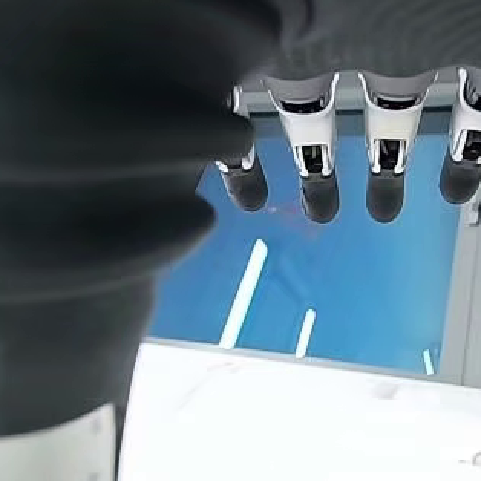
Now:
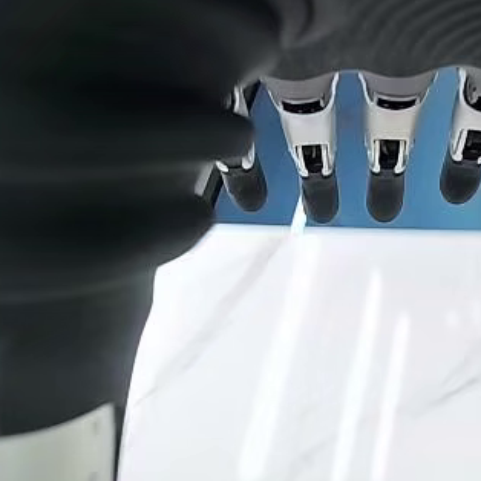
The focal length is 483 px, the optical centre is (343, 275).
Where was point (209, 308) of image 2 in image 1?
hidden
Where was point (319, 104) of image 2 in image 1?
on the gripper
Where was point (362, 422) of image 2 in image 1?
out of view
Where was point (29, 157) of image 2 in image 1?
on the gripper
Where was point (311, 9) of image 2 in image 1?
on the gripper
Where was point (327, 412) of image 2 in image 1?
out of view
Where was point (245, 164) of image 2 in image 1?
on the gripper
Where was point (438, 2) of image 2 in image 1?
on the gripper
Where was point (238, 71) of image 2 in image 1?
on the gripper
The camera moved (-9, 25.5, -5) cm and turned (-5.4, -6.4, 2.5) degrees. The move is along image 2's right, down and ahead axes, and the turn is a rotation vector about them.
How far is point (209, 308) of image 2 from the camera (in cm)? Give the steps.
In image 1: hidden, so can't triangulate
Depth by eye ≈ 109.6 cm
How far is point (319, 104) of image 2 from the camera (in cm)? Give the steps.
In image 1: it moves with the camera, so can't triangulate
Depth by eye ≈ 12.8 cm
